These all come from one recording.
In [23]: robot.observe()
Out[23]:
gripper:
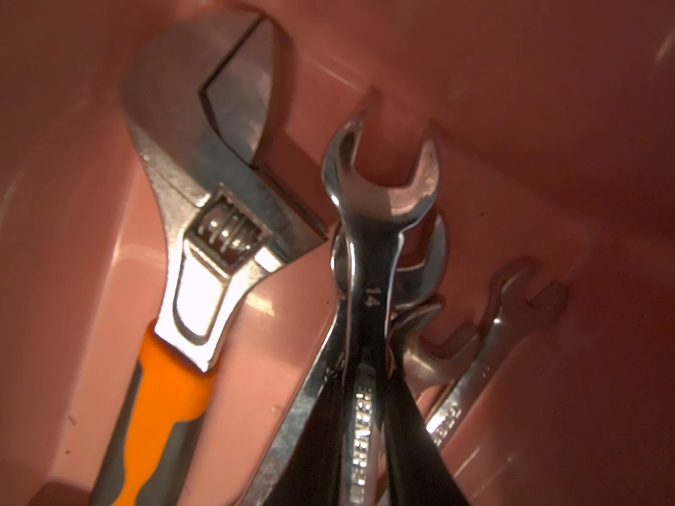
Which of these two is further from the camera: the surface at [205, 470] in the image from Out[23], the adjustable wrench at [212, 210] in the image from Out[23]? surface at [205, 470] in the image from Out[23]
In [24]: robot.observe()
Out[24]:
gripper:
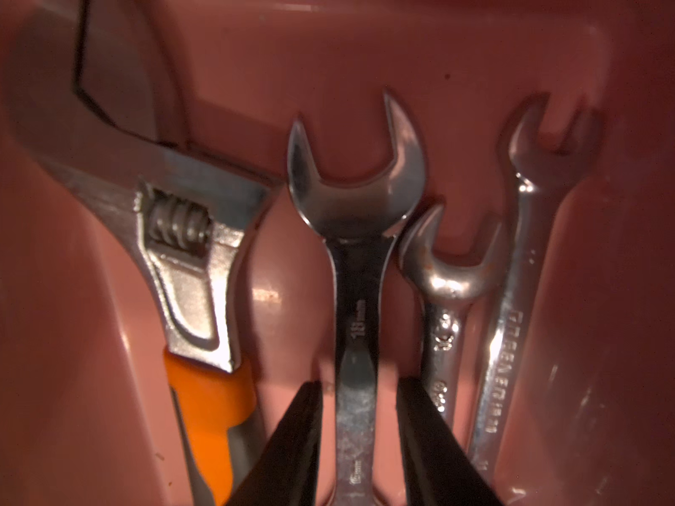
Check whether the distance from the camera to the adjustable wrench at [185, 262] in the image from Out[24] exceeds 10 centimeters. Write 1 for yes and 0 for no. 0
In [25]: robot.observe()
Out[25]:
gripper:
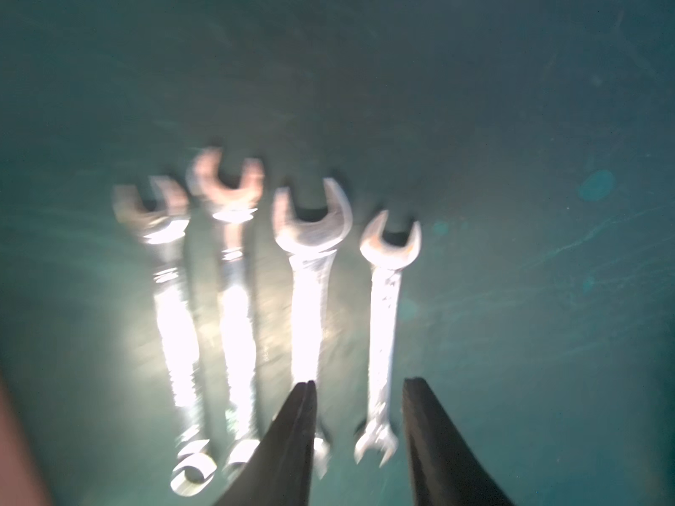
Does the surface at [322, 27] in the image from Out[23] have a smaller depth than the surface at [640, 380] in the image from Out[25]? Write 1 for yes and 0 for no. 1
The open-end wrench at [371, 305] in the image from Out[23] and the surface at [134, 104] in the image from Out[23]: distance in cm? 7.1
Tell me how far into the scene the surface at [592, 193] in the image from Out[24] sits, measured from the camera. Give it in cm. 7.3
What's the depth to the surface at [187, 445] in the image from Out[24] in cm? 8.4
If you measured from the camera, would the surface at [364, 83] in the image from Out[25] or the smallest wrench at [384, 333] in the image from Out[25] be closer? surface at [364, 83] in the image from Out[25]
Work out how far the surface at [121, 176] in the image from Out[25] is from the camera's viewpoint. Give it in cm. 12.8
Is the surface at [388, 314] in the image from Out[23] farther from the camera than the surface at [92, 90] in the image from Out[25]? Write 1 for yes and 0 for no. 0
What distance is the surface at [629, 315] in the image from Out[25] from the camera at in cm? 16.6
